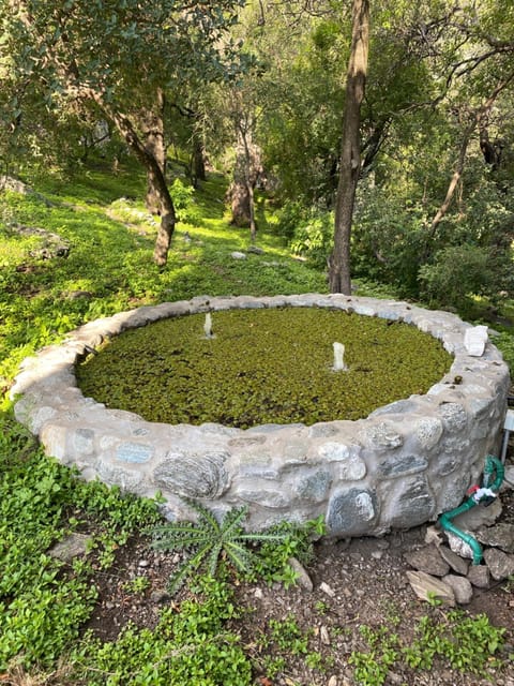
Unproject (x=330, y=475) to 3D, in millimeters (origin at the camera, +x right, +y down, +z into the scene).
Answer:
(342, 617, 2084)

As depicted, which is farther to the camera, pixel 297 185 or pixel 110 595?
pixel 297 185

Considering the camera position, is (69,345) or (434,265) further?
(434,265)

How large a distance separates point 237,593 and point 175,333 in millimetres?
2555

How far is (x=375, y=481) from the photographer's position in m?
2.16

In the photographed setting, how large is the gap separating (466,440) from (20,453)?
238cm

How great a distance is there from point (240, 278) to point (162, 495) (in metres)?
5.16

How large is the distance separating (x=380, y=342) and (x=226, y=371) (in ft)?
4.70

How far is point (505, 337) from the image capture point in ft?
17.7

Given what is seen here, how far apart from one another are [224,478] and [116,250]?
6.10m

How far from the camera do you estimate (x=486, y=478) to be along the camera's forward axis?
8.36 feet

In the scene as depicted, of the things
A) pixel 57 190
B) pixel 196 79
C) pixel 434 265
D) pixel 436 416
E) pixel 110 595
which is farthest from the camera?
pixel 57 190

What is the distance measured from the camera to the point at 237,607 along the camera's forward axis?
1814 millimetres

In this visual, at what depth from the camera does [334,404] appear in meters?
2.88

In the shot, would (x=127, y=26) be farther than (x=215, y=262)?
No

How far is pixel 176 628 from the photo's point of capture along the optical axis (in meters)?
1.67

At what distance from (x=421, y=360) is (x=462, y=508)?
136 centimetres

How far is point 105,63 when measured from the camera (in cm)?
338

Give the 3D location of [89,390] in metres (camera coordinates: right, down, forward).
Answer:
(-1.15, 0.33, 3.07)

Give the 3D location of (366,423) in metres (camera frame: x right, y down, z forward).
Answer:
(0.56, 0.42, 2.30)

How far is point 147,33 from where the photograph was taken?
3.28 metres

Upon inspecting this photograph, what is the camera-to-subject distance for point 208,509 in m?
2.11

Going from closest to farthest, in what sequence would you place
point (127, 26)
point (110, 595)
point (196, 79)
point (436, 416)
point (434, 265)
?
point (110, 595) → point (436, 416) → point (127, 26) → point (196, 79) → point (434, 265)
